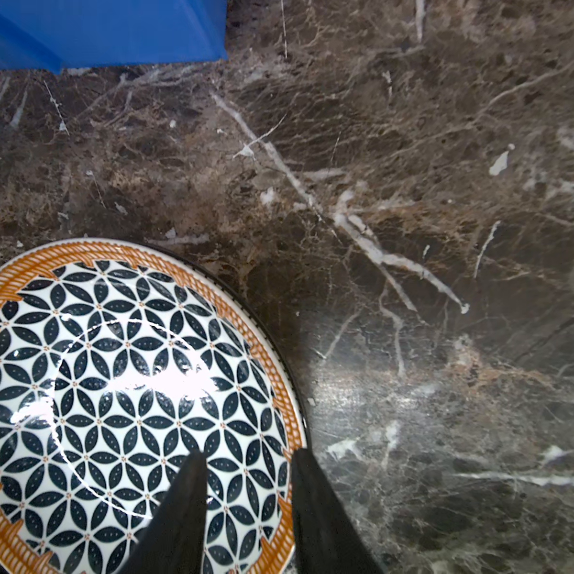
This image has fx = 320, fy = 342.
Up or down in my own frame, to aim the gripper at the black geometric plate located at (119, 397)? It's down in the gripper's frame.
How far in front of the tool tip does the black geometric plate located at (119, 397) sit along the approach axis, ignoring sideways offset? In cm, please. Approximately 8.4 cm.
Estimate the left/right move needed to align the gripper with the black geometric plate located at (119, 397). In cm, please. Approximately 7.7 cm to the left.
